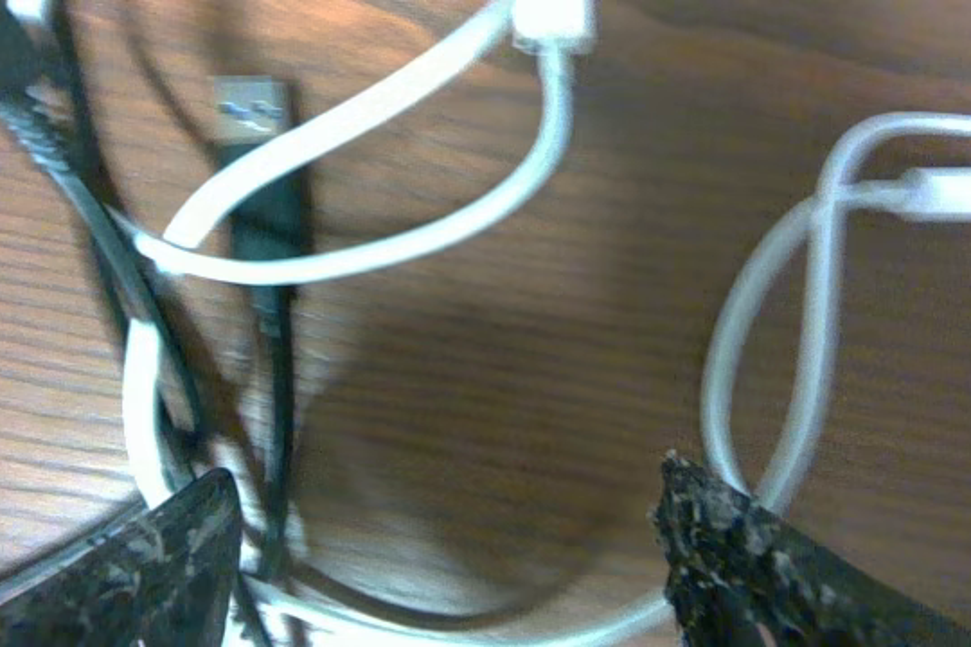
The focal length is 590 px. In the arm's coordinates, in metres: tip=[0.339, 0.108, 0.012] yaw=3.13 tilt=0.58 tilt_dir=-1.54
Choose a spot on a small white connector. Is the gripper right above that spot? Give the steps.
Small white connector: pixel (950, 194)
Going straight down, the gripper lands at: (441, 512)
Error right in the image ≈ 0.104 m
Error up in the image ≈ 0.064 m
Image right, in the arm's axes = (cos(yaw), sin(yaw)) = (cos(3.13), sin(3.13)) = (-1.000, 0.012)
Image up, in the arm's axes = (-sin(yaw), cos(yaw)) = (-0.012, -1.000)
Move = error right * image right + error up * image up = 0.104 * (-1.000, 0.012) + 0.064 * (-0.012, -1.000) = (-0.105, -0.063) m
New position = tip + move = (0.339, 0.108) + (-0.105, -0.063) = (0.234, 0.045) m
Distance to move = sqrt((-0.105)^2 + (-0.063)^2) = 0.122 m
Lined up (within 0.02 m)? 0.122 >= 0.02, so no
